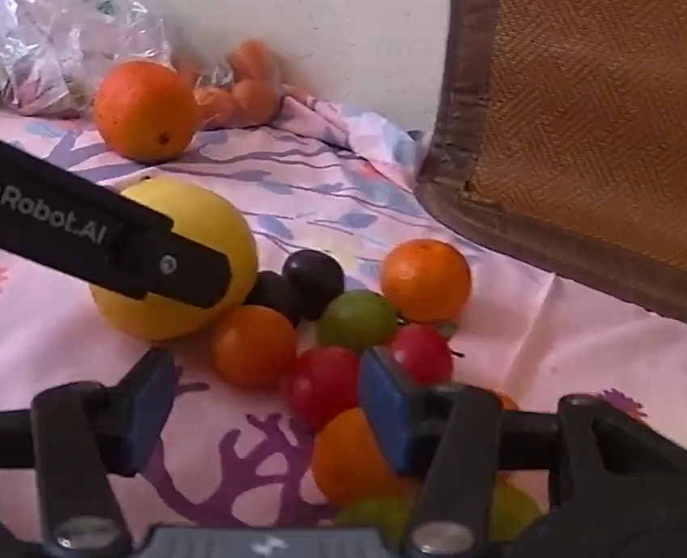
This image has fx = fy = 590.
Query: How do the point at [376, 265] and the point at [98, 512] compare, which is closer to the camera?
Result: the point at [98, 512]
Query: How do the point at [582, 143] and the point at [306, 118] compare, which is closer to the camera?
Result: the point at [582, 143]
Query: How do the point at [410, 43] and the point at [571, 452] compare, which is closer to the camera?
Result: the point at [571, 452]
Query: At what distance from the camera does the point at [95, 251] appear?
Result: 12.2 centimeters
Query: Between the point at [98, 512] and the point at [410, 43], what's the distance?
Result: 43.8 centimeters
Query: Any idea how far the point at [376, 265] is from the point at [582, 143]?
Result: 19.6 centimeters
Query: Between the point at [95, 251] and the point at [571, 452], what's the distance?
Result: 10.1 centimeters
